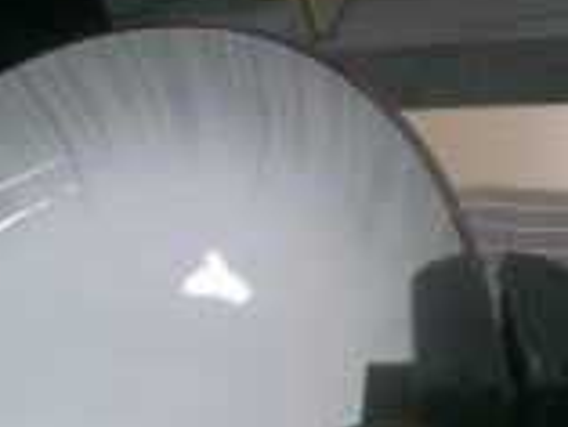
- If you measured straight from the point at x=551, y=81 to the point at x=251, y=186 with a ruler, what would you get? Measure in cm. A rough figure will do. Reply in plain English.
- In the real scene, the point at x=551, y=81 and the point at x=251, y=186 are separated by 134cm, point to point.
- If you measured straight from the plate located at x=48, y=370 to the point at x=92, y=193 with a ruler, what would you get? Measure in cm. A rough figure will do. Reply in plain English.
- In the real scene, the plate located at x=48, y=370 and the point at x=92, y=193 are separated by 4cm, point to point.
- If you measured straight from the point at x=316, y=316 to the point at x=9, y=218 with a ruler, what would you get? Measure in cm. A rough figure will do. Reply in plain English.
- In the real scene, the point at x=316, y=316 and the point at x=9, y=218 are separated by 8cm, point to point.
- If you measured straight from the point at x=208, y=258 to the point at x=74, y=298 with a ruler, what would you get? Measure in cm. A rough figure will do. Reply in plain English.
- In the real scene, the point at x=208, y=258 and the point at x=74, y=298 are separated by 3cm, point to point.
